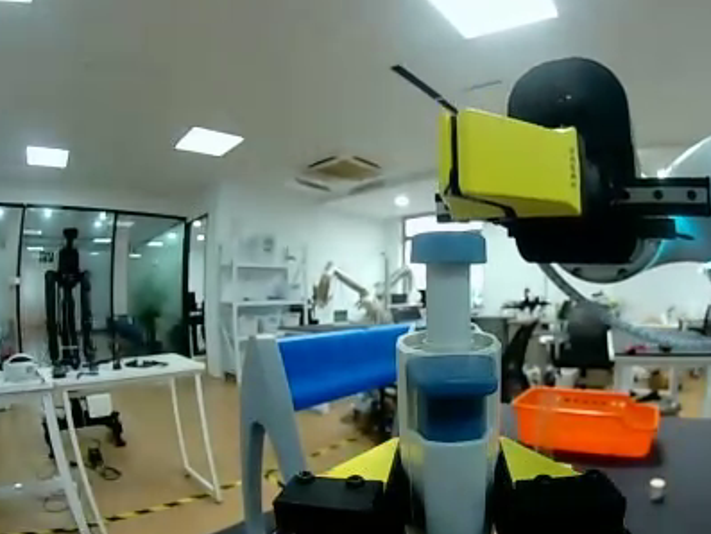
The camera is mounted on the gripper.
### Tell me how far into the scene pixel (226,287) sits, measured from the camera. In cm, please. Number only.
479

### Pixel (188,298) is how far from the camera, in cm? Number only.
574

### What's the distance to pixel (421,8) from the camera position, in cm? Number only.
179

### Range to pixel (237,337), in cm? Number only.
450

